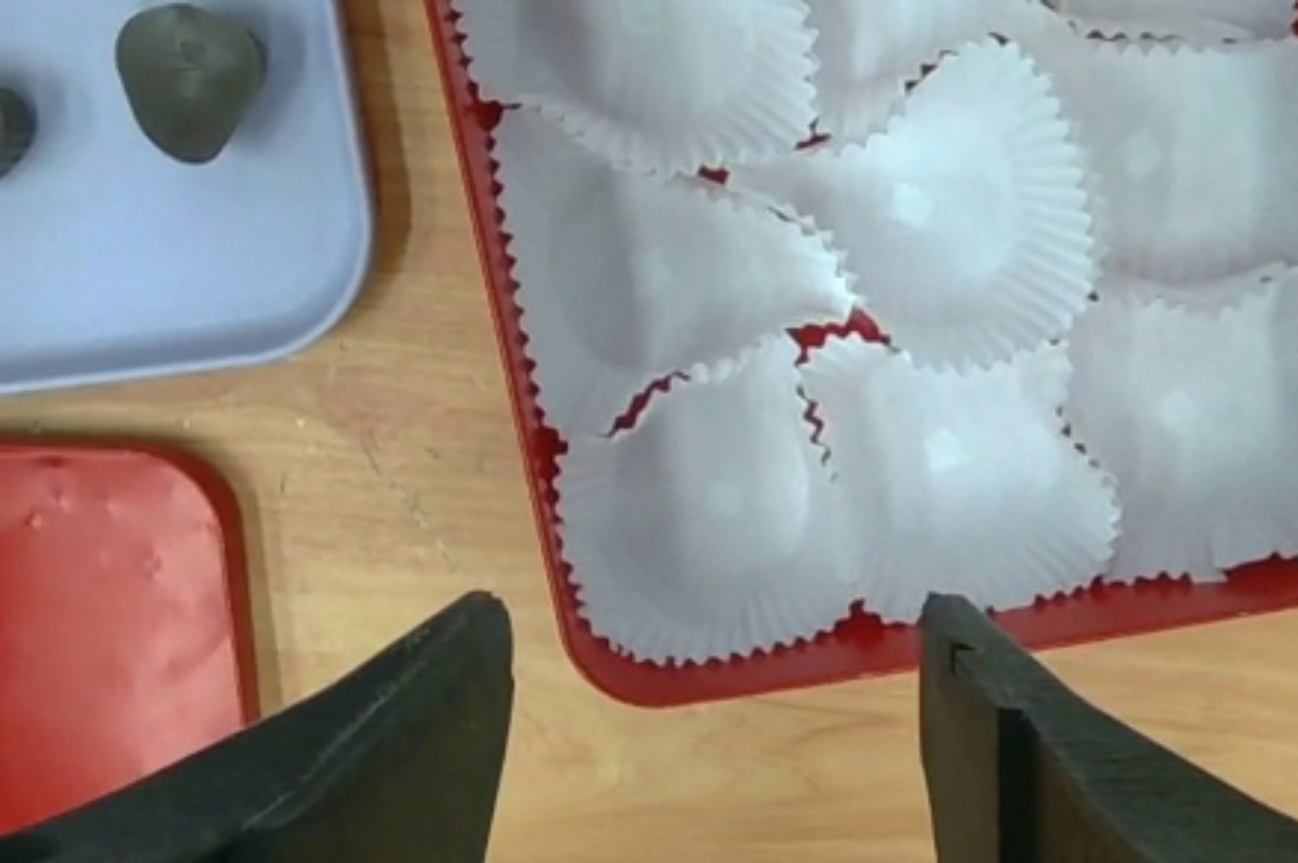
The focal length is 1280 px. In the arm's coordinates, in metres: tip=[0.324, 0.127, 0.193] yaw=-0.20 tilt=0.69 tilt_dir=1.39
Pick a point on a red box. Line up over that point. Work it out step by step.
Red box: at (1145, 607)
Where the gripper would land: (747, 417)
Offset right in the picture ≈ 0.091 m
Offset up in the picture ≈ -0.039 m
Picture right, in the arm's axes = (cos(yaw), sin(yaw)) = (cos(-0.20), sin(-0.20)) = (0.980, -0.199)
Picture up, in the arm's axes = (-sin(yaw), cos(yaw)) = (0.199, 0.980)
Move = offset right × picture right + offset up × picture up = 0.091 × (0.980, -0.199) + (-0.039) × (0.199, 0.980) = (0.081, -0.056) m
Target = tip + move = (0.324, 0.127) + (0.081, -0.056) = (0.405, 0.071) m
Length of the move = √(0.081² + (-0.056)²) = 0.098 m
Lined up already (within 0.02 m)? 0.098 ≥ 0.02, so no
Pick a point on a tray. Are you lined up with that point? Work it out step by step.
Tray: at (125, 267)
Where the gripper would land: (747, 417)
Offset right in the picture ≈ -0.154 m
Offset up in the picture ≈ 0.036 m
Picture right, in the arm's axes = (cos(yaw), sin(yaw)) = (cos(-0.20), sin(-0.20)) = (0.980, -0.199)
Picture up, in the arm's axes = (-sin(yaw), cos(yaw)) = (0.199, 0.980)
Move = offset right × picture right + offset up × picture up = -0.154 × (0.980, -0.199) + 0.036 × (0.199, 0.980) = (-0.144, 0.066) m
Target = tip + move = (0.324, 0.127) + (-0.144, 0.066) = (0.180, 0.193) m
Length of the move = √((-0.144)² + 0.066²) = 0.158 m
Lined up (within 0.02 m)? 0.158 ≥ 0.02, so no
